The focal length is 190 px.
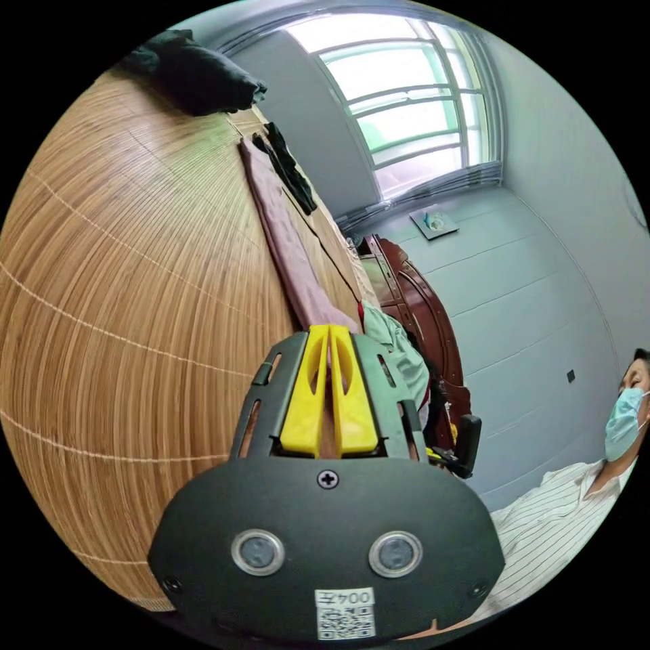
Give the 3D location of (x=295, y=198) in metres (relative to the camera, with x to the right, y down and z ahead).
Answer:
(-0.119, -0.498, 0.605)

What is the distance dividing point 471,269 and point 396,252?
0.96 meters

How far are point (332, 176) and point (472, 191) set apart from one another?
2.35 m

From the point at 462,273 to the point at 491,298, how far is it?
445 mm

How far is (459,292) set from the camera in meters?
1.77

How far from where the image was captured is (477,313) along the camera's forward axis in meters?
1.61

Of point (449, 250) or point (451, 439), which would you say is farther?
point (449, 250)

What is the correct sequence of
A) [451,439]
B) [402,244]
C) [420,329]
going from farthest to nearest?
[402,244] > [420,329] > [451,439]

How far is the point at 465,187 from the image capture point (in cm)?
200.8

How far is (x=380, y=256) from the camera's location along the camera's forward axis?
2132 millimetres

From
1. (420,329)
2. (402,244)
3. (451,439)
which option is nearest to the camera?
(451,439)

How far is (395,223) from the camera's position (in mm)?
2488

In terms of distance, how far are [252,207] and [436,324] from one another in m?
1.84

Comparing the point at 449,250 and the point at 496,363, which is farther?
the point at 449,250

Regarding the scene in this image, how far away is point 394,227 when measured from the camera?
246.9 centimetres

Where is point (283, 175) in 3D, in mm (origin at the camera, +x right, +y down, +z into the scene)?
(-152, -541, 518)

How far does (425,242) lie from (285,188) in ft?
7.48

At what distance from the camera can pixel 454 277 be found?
1847 mm

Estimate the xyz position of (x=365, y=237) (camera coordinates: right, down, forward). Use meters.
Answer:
(0.520, -1.259, 2.365)

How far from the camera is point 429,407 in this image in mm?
941

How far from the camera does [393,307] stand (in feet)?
5.76

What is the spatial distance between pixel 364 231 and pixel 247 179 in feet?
9.03
